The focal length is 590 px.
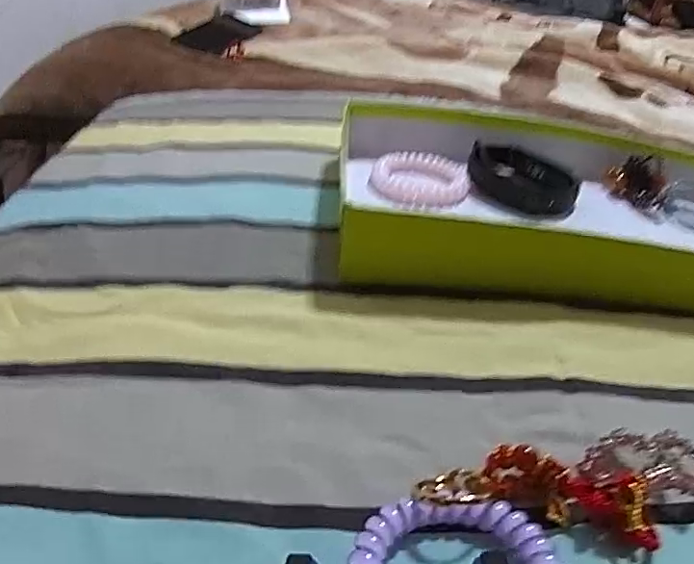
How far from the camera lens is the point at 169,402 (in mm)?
176

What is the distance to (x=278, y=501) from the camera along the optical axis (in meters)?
0.15

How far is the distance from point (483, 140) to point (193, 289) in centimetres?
20.7

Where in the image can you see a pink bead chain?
(663, 457)

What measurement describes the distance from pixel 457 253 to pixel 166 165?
19.2cm

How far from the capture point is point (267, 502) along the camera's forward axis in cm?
14.8

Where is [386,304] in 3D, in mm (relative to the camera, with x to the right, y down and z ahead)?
(15, 9, 225)

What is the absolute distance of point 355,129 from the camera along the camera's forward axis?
34.6 cm

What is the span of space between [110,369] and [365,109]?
0.729 ft

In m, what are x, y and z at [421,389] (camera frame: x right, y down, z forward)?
(0.024, 0.034, 0.187)

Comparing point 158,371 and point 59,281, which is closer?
point 158,371

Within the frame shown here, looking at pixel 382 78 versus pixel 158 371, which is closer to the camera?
pixel 158 371

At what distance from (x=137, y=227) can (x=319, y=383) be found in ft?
0.45

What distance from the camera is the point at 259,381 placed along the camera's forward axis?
186 millimetres

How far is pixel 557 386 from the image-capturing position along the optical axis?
0.625 feet

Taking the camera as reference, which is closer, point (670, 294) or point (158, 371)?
point (158, 371)

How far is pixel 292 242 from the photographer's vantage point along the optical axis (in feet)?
0.86

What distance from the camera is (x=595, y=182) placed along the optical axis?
35.1cm
